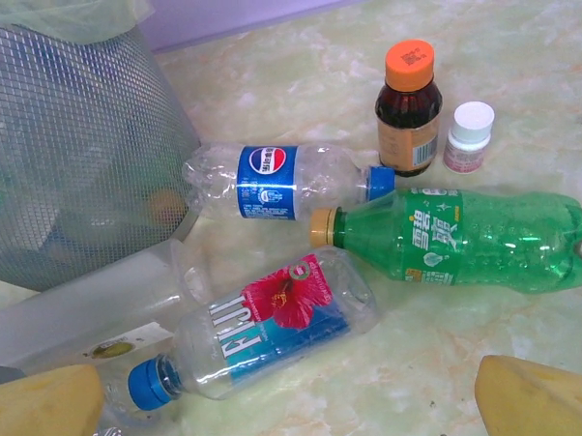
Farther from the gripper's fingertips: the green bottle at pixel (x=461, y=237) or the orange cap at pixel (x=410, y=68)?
The orange cap
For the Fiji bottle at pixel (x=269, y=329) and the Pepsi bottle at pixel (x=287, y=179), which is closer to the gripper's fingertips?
The Fiji bottle
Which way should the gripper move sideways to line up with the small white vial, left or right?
Right
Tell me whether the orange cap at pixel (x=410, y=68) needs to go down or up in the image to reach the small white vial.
Down
